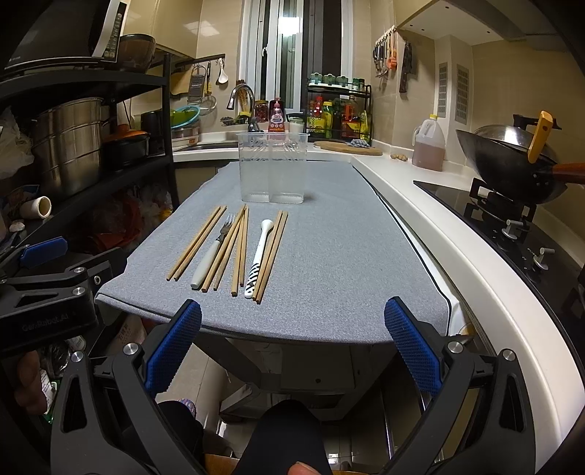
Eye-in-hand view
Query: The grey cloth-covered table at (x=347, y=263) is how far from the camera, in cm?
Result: 30.5 cm
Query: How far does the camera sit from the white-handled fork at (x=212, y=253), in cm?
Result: 29.8 cm
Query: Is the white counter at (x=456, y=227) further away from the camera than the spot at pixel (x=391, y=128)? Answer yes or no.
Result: no
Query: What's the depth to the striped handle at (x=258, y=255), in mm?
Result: 303 mm
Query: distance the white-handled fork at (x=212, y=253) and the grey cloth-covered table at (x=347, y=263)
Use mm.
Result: 189 mm
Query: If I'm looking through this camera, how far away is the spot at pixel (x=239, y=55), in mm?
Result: 1106 mm
